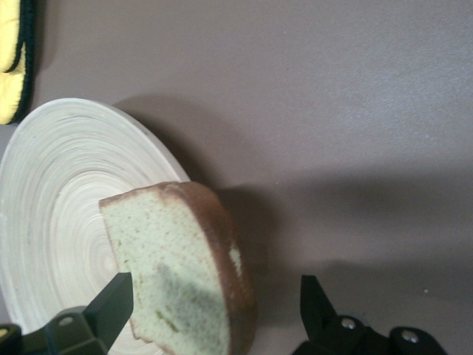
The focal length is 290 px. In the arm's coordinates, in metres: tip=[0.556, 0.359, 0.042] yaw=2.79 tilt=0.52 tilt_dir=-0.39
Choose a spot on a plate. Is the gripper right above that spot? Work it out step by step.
Plate: pixel (60, 192)
Where the gripper would land: (219, 282)
Offset right in the picture ≈ -0.202 m
Offset up in the picture ≈ 0.037 m
Picture right, in the arm's axes = (cos(yaw), sin(yaw)) = (cos(2.79), sin(2.79)) = (-0.939, 0.344)
Picture up, in the arm's axes = (-sin(yaw), cos(yaw)) = (-0.344, -0.939)
Move = offset right * picture right + offset up * picture up = -0.202 * (-0.939, 0.344) + 0.037 * (-0.344, -0.939) = (0.177, -0.104) m
Goal = tip + move = (0.556, 0.359) + (0.177, -0.104) = (0.733, 0.255) m
Length of the move = sqrt(0.177^2 + (-0.104)^2) = 0.205 m
Lined up (within 0.02 m)? 0.205 >= 0.02, so no
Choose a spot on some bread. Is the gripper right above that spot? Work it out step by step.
Bread: pixel (170, 251)
Where the gripper would land: (219, 282)
Offset right in the picture ≈ -0.023 m
Offset up in the picture ≈ 0.019 m
Picture right, in the arm's axes = (cos(yaw), sin(yaw)) = (cos(2.79), sin(2.79)) = (-0.939, 0.344)
Picture up, in the arm's axes = (-sin(yaw), cos(yaw)) = (-0.344, -0.939)
Move = offset right * picture right + offset up * picture up = -0.023 * (-0.939, 0.344) + 0.019 * (-0.344, -0.939) = (0.015, -0.026) m
Goal = tip + move = (0.556, 0.359) + (0.015, -0.026) = (0.571, 0.333) m
Length of the move = sqrt(0.015^2 + (-0.026)^2) = 0.030 m
Lined up (within 0.02 m)? 0.030 >= 0.02, so no
